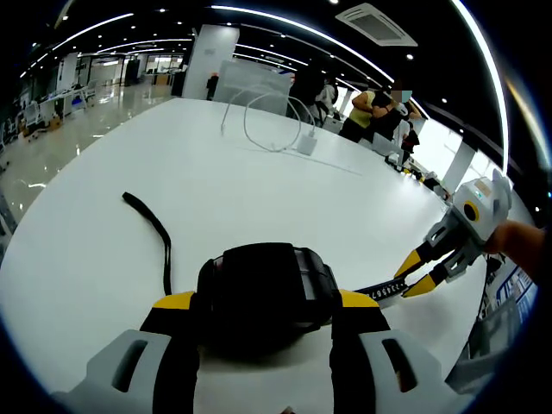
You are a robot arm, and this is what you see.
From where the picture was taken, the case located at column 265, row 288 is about 0.078 m away.
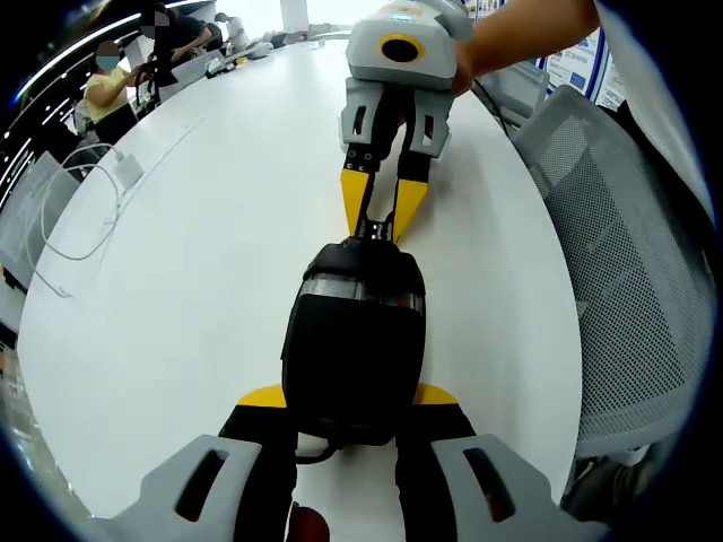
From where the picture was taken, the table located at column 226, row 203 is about 0.214 m away.
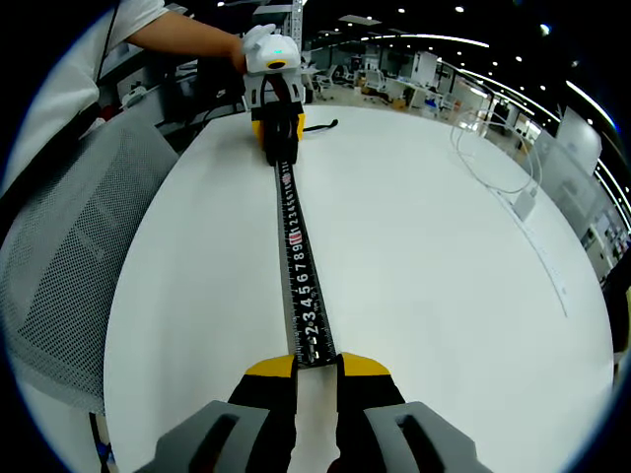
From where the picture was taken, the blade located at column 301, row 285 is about 0.152 m away.
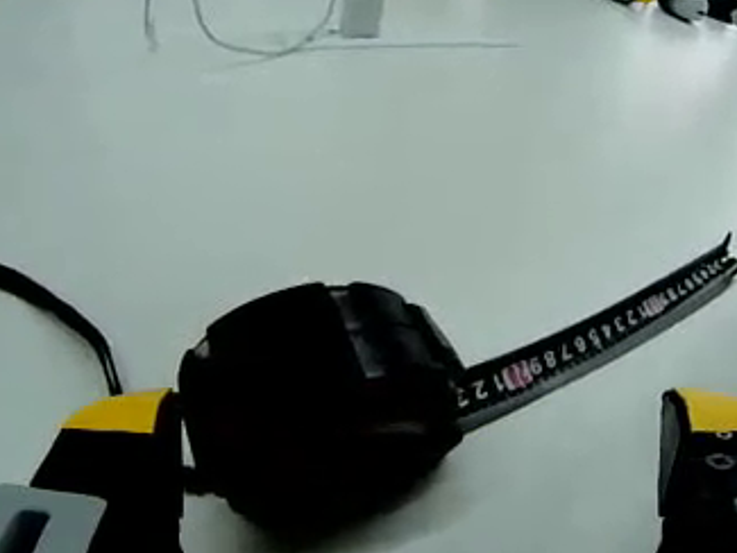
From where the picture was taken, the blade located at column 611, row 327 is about 0.226 m away.
